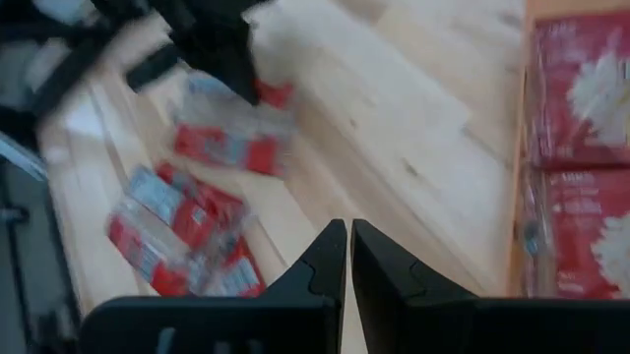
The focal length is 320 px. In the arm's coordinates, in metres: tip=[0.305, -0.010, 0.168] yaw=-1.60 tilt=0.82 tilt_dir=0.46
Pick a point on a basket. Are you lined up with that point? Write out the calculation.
Basket: at (528, 147)
Going straight down, the gripper lands at: (431, 269)
Offset right in the image ~ 0.078 m
Offset up in the image ~ 0.075 m
Image right, in the arm's axes = (cos(yaw), sin(yaw)) = (cos(-1.60), sin(-1.60)) = (-0.029, -1.000)
Image up, in the arm's axes = (-sin(yaw), cos(yaw)) = (1.000, -0.029)
Move = offset right * image right + offset up * image up = 0.078 * (-0.029, -1.000) + 0.075 * (1.000, -0.029) = (0.073, -0.080) m
Target = tip + move = (0.305, -0.010) + (0.073, -0.080) = (0.378, -0.090) m
Distance to move = sqrt(0.073**2 + (-0.080)**2) = 0.108 m
Lined up (within 0.02 m)? 0.108 >= 0.02, so no
